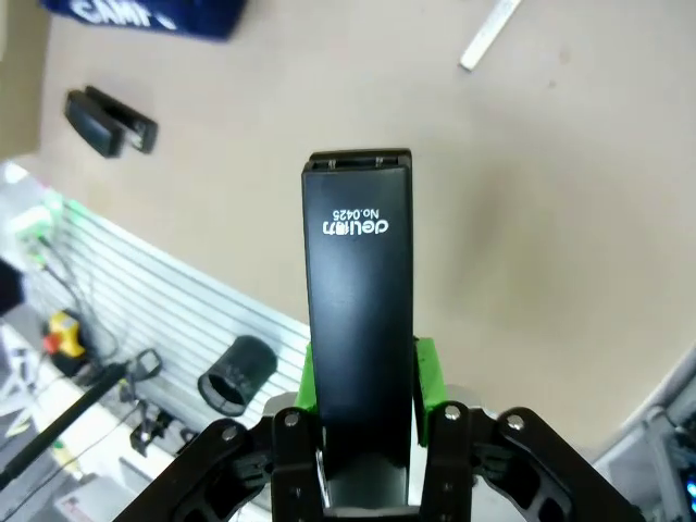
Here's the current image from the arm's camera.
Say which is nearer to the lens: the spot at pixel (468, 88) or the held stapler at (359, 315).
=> the held stapler at (359, 315)
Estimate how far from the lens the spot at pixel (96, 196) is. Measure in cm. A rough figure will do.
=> 38 cm
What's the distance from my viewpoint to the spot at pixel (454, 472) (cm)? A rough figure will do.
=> 8 cm
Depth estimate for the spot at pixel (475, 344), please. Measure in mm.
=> 313 mm
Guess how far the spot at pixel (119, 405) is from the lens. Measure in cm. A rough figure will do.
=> 73 cm
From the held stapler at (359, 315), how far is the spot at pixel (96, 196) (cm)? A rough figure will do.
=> 41 cm
